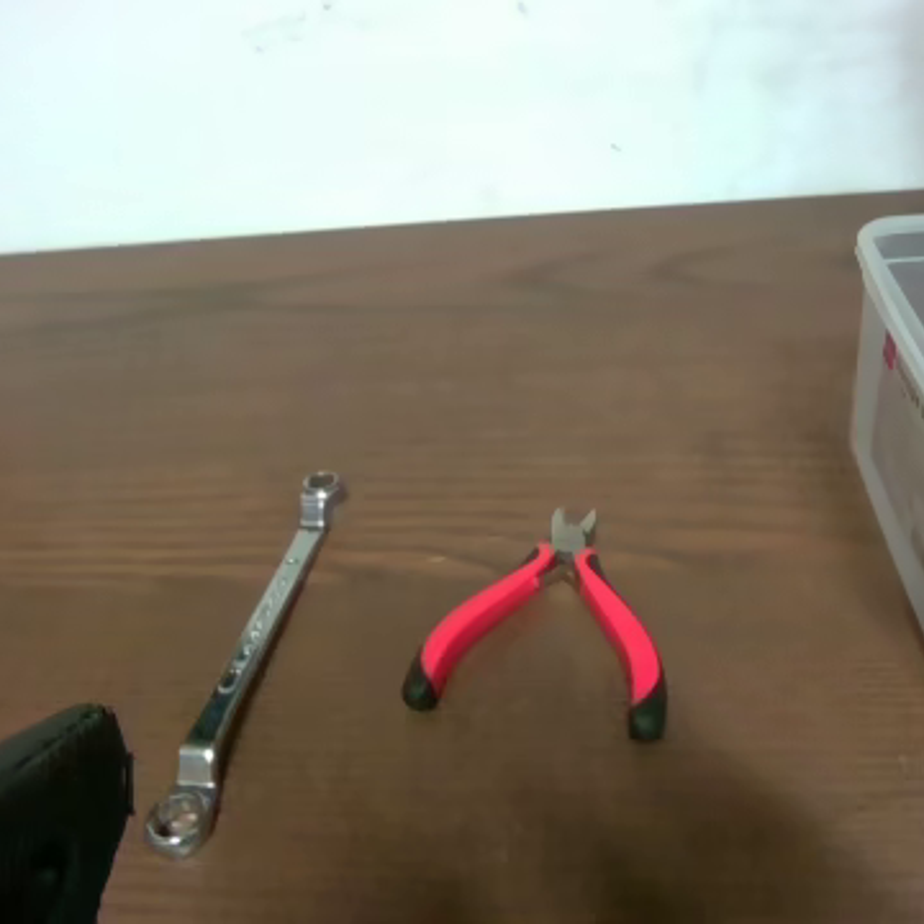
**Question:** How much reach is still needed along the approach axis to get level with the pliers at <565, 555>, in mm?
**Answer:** The pliers at <565, 555> are 205mm ahead.

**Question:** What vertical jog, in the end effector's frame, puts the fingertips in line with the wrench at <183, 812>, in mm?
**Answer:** About 139mm down.

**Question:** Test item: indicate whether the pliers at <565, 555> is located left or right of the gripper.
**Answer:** Pretty sure it's right.

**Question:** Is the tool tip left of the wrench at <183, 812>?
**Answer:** No.

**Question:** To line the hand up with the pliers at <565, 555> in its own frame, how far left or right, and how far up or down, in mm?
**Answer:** It's 12mm right and 103mm down in the gripper's frame.

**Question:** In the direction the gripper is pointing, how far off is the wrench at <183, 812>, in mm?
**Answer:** I'd say 113mm.

